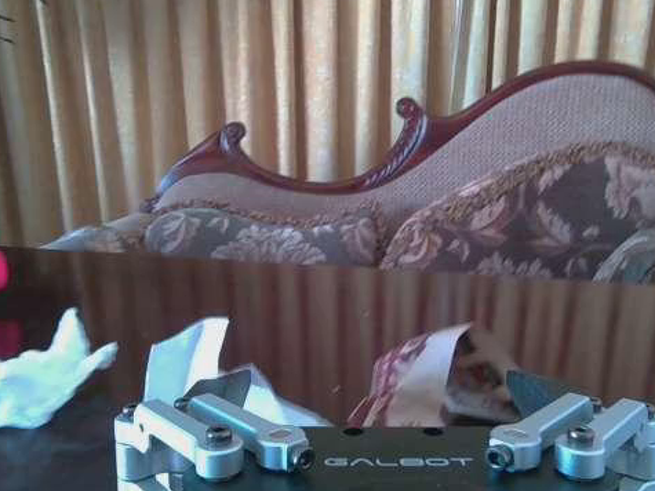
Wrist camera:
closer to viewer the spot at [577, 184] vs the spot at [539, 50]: spot at [577, 184]
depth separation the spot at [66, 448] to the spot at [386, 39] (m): 1.82
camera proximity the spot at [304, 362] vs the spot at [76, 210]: spot at [304, 362]
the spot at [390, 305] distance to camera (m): 0.43
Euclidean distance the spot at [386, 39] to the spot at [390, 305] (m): 1.86
